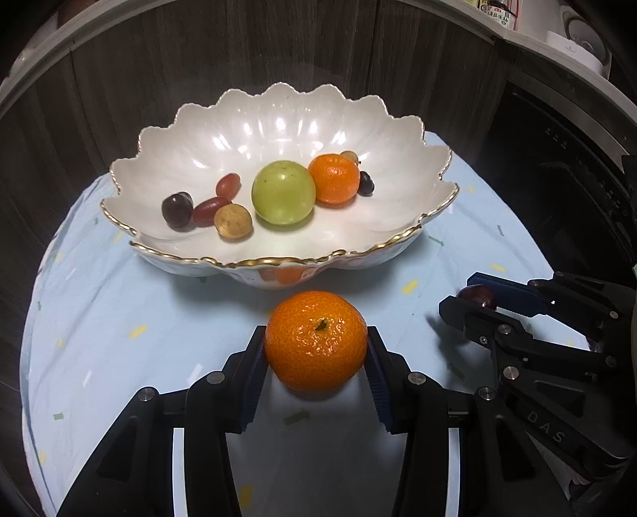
Q1. Give the depth of the dark red plum @ (x=475, y=295) relative to the camera. (in centimeters)
A1. About 12.2 cm from the camera.

Q2. between the spot at (x=480, y=329) and the spot at (x=397, y=224) which is further from camera
A2. That's the spot at (x=397, y=224).

Q3. I wonder if the spot at (x=234, y=413) is further away from the camera than the spot at (x=317, y=164).
A3. no

Q4. What's the as-the-crow-flies distance from the spot at (x=480, y=329) to the dark red plum @ (x=475, y=295) (centimeters)?
A4. It's about 2.6 cm.

Q5. How far from the mandarin @ (x=334, y=178) is the spot at (x=397, y=224) (centimeters)?
A5. Close to 6.1 cm.

Q6. Tell me how far it is between the spot at (x=234, y=413) and the green fruit @ (x=284, y=193). (in centimeters)
A6. approx 13.7 cm

